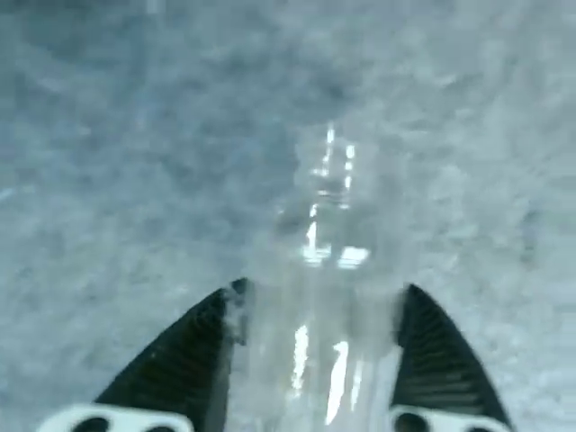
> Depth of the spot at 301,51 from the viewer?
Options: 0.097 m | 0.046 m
0.097 m
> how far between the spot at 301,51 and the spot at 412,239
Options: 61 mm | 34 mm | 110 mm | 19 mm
61 mm
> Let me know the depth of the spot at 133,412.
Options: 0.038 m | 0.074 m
0.074 m
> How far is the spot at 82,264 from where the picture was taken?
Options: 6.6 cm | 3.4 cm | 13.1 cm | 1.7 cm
13.1 cm
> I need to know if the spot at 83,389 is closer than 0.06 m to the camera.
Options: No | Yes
No
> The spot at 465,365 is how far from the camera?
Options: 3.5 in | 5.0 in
3.5 in
